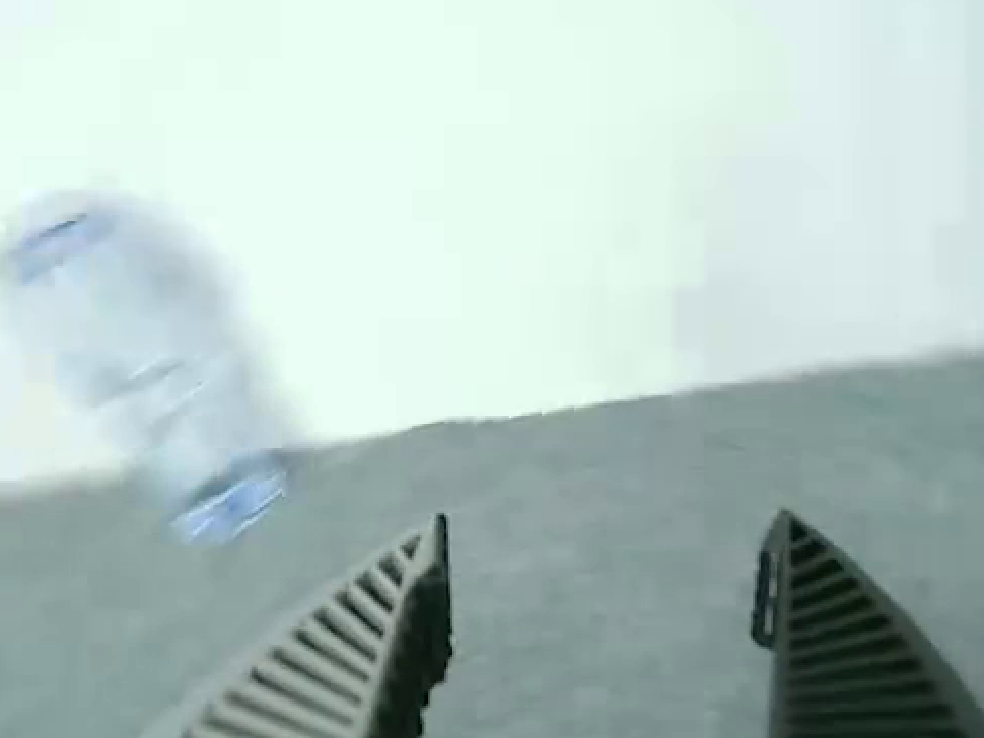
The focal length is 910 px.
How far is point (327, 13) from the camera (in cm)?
43.7
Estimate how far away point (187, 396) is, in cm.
52.0
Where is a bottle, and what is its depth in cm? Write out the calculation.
Pixel: (136, 353)
Endpoints: (32, 206), (278, 495)
Size in the image = sqrt((278 - 32)^2 + (495 - 206)^2) = 380 px
Real size ≈ 21.3 cm
Distance = focal length * real size / size in the image = 910 * 21.3 / 380 = 51.0 cm
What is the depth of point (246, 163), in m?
0.483
